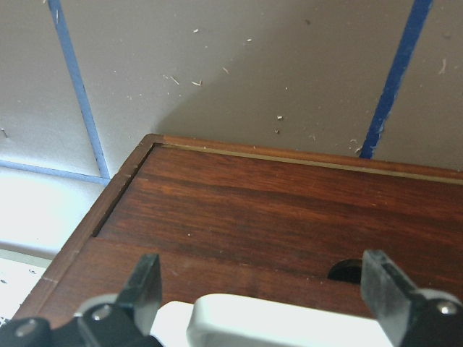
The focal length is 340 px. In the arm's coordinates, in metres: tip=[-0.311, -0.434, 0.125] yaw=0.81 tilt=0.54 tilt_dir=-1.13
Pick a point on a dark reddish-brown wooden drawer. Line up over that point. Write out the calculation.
Dark reddish-brown wooden drawer: at (275, 217)
Going straight down, the gripper lands at: (290, 114)
Offset right in the image ≈ 0.001 m
Offset up in the image ≈ -0.035 m
Image right, in the arm's axes = (cos(yaw), sin(yaw)) = (cos(0.81), sin(0.81)) = (0.689, 0.724)
Image up, in the arm's axes = (-sin(yaw), cos(yaw)) = (-0.724, 0.689)
Move = offset right * image right + offset up * image up = 0.001 * (0.689, 0.724) + (-0.035) * (-0.724, 0.689) = (0.026, -0.023) m
New position = tip + move = (-0.311, -0.434) + (0.026, -0.023) = (-0.285, -0.457) m
Length of the move = sqrt(0.026^2 + (-0.023)^2) = 0.035 m
Lined up to begin with (within 0.02 m)? 0.035 >= 0.02, so no
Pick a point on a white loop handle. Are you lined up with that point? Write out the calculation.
White loop handle: at (268, 321)
Going straight down, the gripper lands at: (290, 114)
Offset right in the image ≈ 0.006 m (measured in the arm's xy plane; from this camera angle, the point appears left of the landing spot)
Offset up in the image ≈ -0.034 m
Image right, in the arm's axes = (cos(yaw), sin(yaw)) = (cos(0.81), sin(0.81)) = (0.689, 0.724)
Image up, in the arm's axes = (-sin(yaw), cos(yaw)) = (-0.724, 0.689)
Move = offset right * image right + offset up * image up = 0.006 * (0.689, 0.724) + (-0.034) * (-0.724, 0.689) = (0.029, -0.019) m
New position = tip + move = (-0.311, -0.434) + (0.029, -0.019) = (-0.282, -0.453) m
Length of the move = sqrt(0.029^2 + (-0.019)^2) = 0.035 m
Lined up (within 0.02 m)? 0.035 >= 0.02, so no
